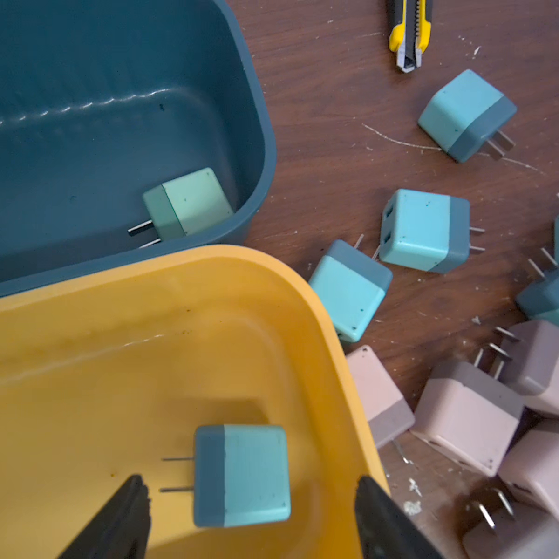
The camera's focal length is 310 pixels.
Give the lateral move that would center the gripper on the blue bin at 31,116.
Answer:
left: 0.155 m
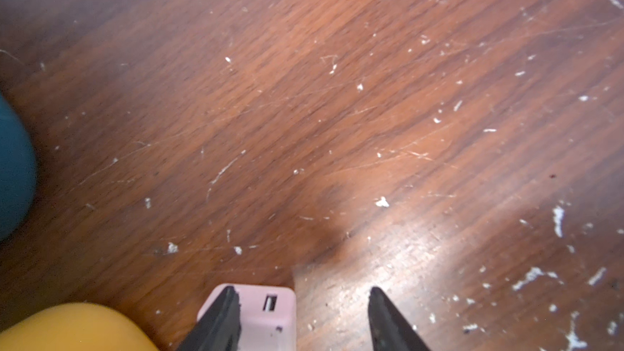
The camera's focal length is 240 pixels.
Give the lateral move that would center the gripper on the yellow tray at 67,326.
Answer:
left: 0.092 m
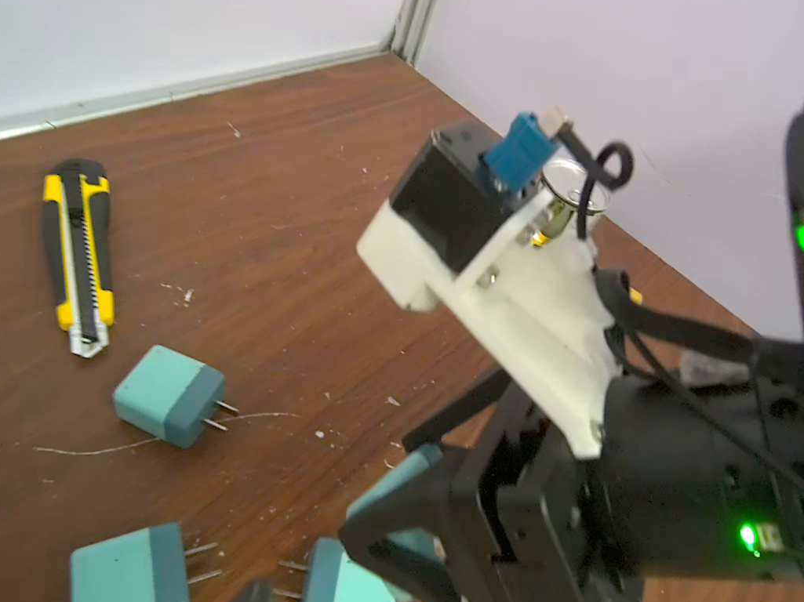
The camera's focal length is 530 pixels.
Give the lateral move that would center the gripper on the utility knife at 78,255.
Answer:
left: 0.222 m
